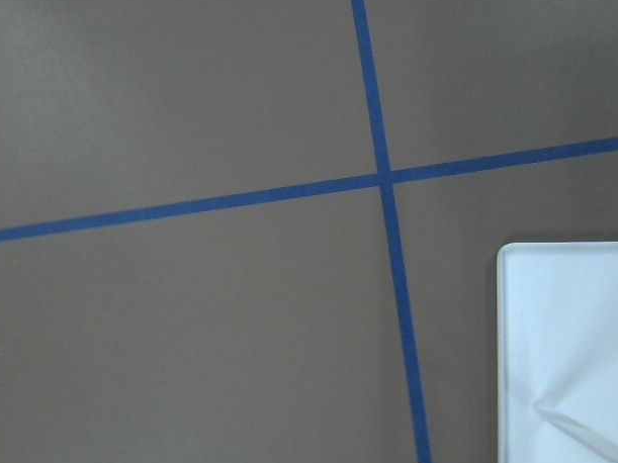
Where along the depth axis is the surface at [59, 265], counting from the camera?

36.5 cm from the camera.

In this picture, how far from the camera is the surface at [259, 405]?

Estimated at 34.8 cm.

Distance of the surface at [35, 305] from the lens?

It's roughly 36.4 cm from the lens.

